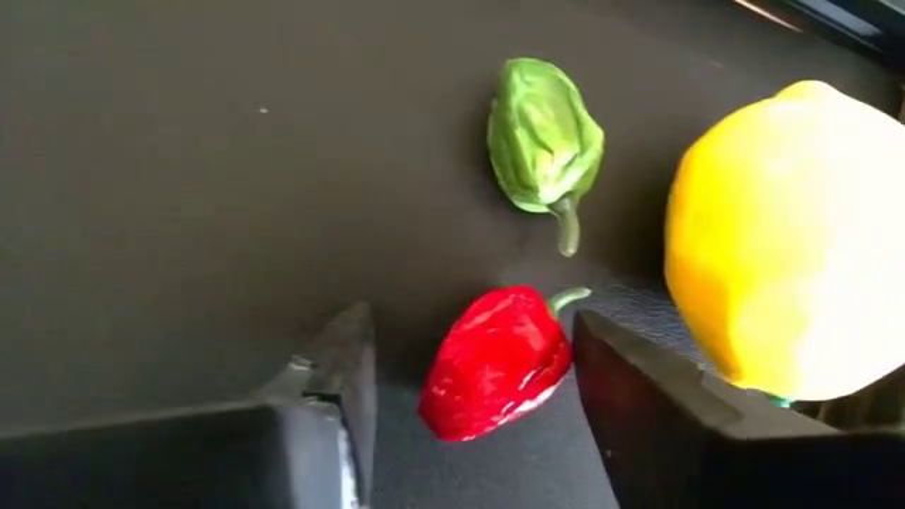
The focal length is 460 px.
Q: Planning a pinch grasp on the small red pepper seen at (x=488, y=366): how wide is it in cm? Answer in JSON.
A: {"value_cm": 2.6}
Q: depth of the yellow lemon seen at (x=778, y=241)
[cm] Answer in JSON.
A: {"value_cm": 9.2}
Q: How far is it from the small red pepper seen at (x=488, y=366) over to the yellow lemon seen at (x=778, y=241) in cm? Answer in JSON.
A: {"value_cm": 6.4}
